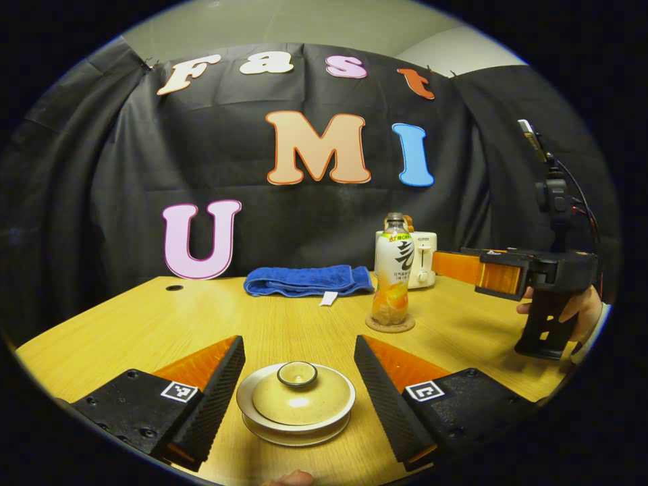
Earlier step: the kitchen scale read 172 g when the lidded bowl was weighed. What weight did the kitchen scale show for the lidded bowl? The kitchen scale showed 172 g.
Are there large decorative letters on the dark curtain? Yes, several colourful letters are on the dark curtain.
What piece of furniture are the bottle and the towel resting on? Table
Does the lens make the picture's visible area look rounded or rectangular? Rounded
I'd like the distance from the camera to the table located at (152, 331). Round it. roughly 24cm
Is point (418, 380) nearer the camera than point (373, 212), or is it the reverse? point (418, 380)
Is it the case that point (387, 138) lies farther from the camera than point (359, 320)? yes
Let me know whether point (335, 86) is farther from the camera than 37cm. yes
